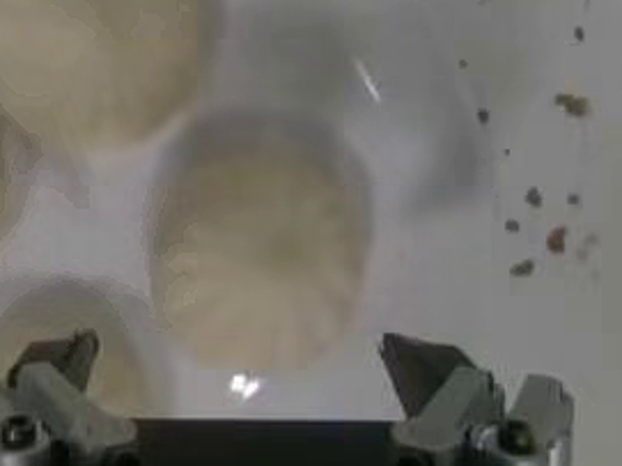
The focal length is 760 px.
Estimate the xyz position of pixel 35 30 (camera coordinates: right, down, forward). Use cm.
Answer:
(-8.7, -6.4, 22.9)

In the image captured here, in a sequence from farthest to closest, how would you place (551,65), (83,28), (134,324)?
(551,65) → (134,324) → (83,28)

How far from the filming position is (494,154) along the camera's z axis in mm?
315

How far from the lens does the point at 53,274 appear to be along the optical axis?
27.1 cm

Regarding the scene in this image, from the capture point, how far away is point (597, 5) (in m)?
0.32

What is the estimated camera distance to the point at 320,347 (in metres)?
0.30

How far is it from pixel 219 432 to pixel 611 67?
0.788 feet

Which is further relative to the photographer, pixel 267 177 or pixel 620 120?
pixel 620 120

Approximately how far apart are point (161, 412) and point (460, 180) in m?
0.14

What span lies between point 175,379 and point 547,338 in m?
0.15

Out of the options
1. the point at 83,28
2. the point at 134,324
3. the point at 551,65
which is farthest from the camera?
the point at 551,65

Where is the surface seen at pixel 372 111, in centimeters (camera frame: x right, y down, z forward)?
(2.3, -4.6, 29.2)

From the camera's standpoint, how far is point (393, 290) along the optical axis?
30.1 cm

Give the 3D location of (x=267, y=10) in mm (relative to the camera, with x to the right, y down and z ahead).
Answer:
(-17, -83, 281)

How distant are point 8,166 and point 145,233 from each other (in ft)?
0.18

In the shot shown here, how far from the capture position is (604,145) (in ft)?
1.07

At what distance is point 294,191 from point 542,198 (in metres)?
0.10

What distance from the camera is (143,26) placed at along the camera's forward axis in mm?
241

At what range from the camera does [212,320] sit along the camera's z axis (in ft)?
0.94

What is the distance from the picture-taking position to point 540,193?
32.0 cm

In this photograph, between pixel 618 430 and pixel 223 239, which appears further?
pixel 618 430

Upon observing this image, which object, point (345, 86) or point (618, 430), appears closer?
point (345, 86)
